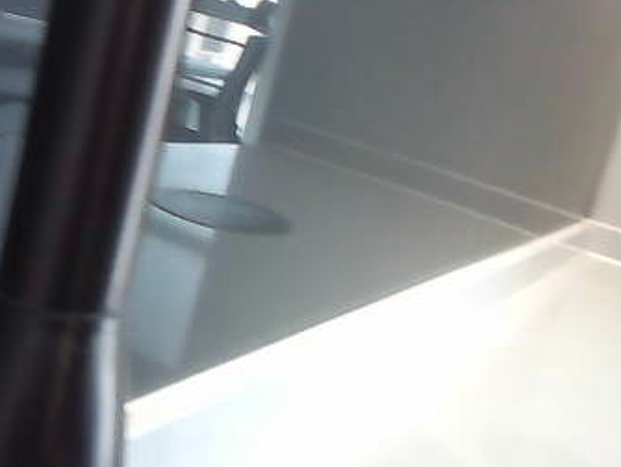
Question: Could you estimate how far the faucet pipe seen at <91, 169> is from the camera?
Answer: 15.2 cm

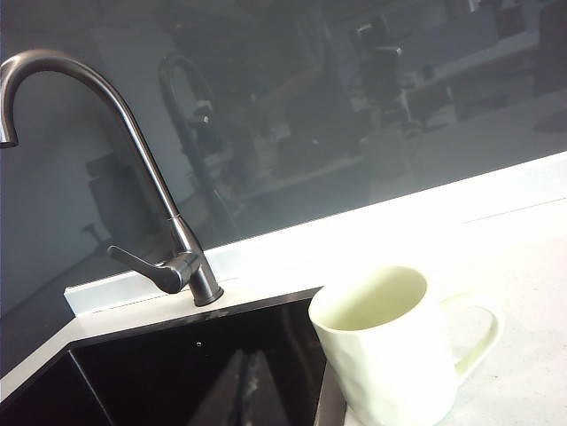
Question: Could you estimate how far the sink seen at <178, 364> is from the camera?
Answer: 56.5 cm

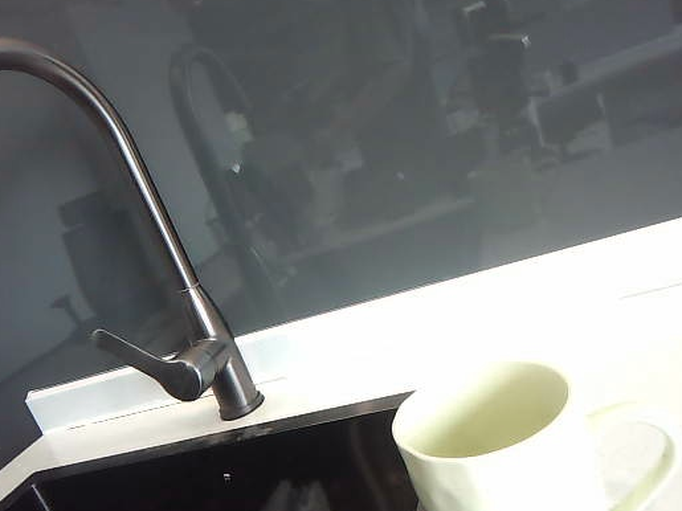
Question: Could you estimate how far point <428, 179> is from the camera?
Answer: 59.2 cm

